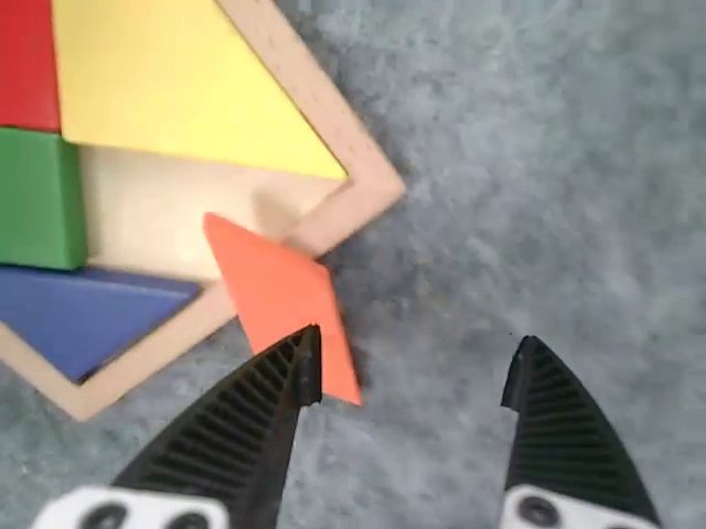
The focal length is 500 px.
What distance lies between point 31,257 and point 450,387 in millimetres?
123

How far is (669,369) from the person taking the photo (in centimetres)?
15.5

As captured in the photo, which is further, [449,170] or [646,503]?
[449,170]

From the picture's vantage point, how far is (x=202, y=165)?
0.13m

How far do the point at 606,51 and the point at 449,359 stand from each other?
0.09 metres

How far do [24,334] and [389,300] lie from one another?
0.338ft

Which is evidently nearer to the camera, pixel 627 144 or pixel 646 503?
pixel 646 503

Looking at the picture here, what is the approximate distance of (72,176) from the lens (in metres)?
0.13

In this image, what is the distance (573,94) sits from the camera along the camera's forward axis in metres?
0.12

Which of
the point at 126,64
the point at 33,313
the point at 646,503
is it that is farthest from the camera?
the point at 33,313

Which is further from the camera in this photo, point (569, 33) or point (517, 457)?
point (569, 33)

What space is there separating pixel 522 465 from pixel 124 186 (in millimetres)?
115

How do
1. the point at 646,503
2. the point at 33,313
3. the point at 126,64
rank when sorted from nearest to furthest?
the point at 646,503, the point at 126,64, the point at 33,313

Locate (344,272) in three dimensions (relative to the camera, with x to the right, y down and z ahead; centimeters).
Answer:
(-0.5, 0.2, 14.3)

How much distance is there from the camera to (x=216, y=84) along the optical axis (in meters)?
0.12

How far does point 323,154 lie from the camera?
4.78 inches

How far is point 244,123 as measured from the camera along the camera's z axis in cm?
11.8

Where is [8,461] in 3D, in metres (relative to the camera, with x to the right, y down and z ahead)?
(-0.119, 0.066, 0.166)

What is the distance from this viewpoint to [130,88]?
0.11 m

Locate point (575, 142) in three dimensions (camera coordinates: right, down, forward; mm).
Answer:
(55, -32, 130)

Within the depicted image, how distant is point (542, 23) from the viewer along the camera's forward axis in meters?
0.12

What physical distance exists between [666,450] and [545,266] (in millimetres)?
84

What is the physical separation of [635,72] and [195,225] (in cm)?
11.9
